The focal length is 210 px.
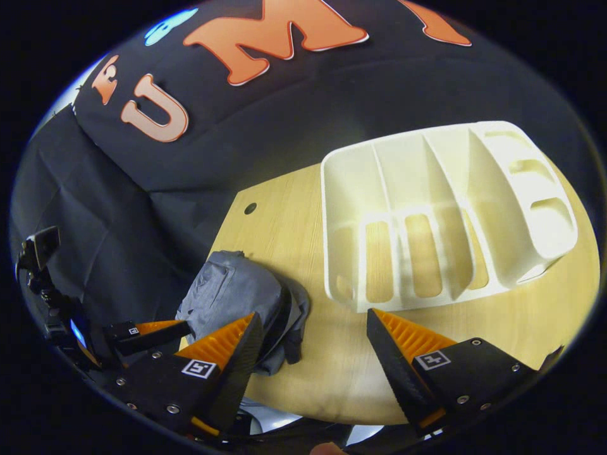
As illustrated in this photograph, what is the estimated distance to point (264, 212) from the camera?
2.090ft

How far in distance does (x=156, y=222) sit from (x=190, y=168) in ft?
1.527

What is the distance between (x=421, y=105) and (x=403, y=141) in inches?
11.10

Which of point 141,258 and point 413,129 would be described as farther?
point 141,258

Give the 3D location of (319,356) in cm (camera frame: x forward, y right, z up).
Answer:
(28.2, 2.7, -25.0)

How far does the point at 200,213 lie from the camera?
94.8 centimetres

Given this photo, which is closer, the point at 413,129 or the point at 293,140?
the point at 413,129

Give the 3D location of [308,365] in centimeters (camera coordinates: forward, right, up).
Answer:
(27.7, 0.8, -27.3)

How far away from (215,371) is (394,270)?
316 millimetres

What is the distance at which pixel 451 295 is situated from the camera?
23.3cm

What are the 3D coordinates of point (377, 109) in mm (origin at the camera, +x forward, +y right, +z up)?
(411, 188, 344)

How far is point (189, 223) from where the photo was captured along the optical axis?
3.192ft

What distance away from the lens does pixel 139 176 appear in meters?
0.715

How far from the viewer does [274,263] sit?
477mm

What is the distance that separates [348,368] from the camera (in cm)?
24.4

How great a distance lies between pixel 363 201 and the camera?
1.225 ft

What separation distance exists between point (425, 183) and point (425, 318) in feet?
0.838

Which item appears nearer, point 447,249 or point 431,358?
point 431,358

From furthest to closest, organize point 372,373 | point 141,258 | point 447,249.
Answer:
1. point 141,258
2. point 447,249
3. point 372,373

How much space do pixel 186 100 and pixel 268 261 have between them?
0.586 metres

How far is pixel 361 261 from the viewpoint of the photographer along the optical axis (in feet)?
1.144

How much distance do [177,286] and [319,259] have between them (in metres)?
1.079

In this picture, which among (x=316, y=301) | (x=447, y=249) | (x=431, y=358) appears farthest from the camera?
(x=316, y=301)
